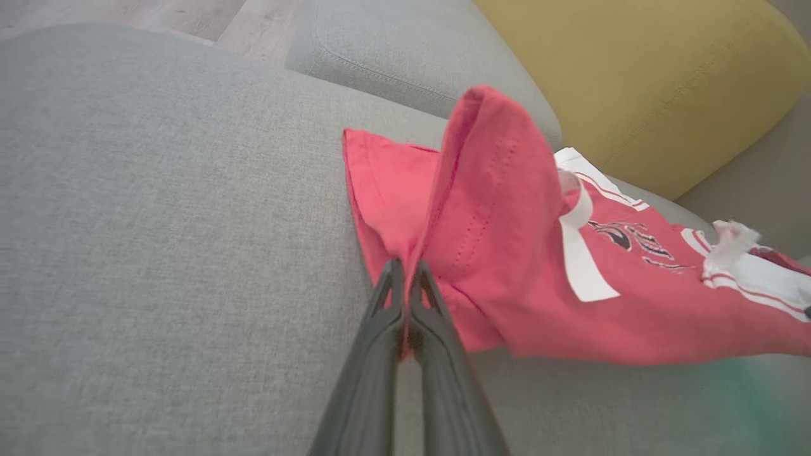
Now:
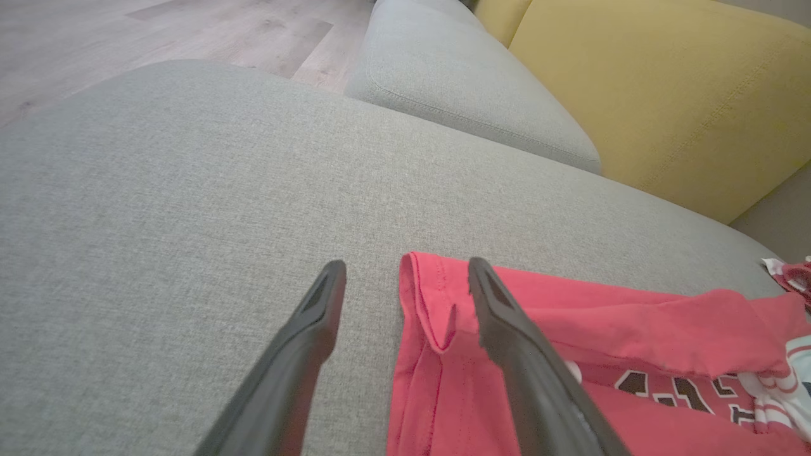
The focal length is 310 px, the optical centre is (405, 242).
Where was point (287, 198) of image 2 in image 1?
[206, 233]
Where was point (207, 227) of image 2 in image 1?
[101, 288]
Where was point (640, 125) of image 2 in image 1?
[603, 100]
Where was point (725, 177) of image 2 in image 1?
[679, 156]
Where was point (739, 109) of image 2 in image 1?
[700, 90]
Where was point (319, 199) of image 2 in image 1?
[248, 230]
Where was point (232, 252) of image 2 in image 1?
[136, 322]
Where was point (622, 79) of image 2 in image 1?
[588, 47]
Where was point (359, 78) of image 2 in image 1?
[304, 37]
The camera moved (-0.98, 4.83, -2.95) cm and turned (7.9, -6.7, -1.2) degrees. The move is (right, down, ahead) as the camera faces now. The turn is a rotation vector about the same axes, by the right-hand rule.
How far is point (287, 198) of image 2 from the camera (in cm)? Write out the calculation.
Same point in image 1: (206, 233)
Lens distortion: small
Corrected for the turn = (206, 233) rotated by (-7.9, 6.7, 1.2) degrees = (253, 272)
Disparity in y = 272 - 198 = 74 px
Pixels from centre = 272 - 242 = 30 px
Depth = (focal length * move down - pixels from centre * move ahead) / disparity = (310 * 4.83 - 30 * (-2.95)) / 74 = (1497.3 - (-88.5)) / 74 = 1585.8 / 74 = 21.4 cm
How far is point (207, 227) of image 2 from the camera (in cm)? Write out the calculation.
Same point in image 1: (101, 288)
Lens distortion: too large to triangulate
Depth by eye ~ 18.0 cm
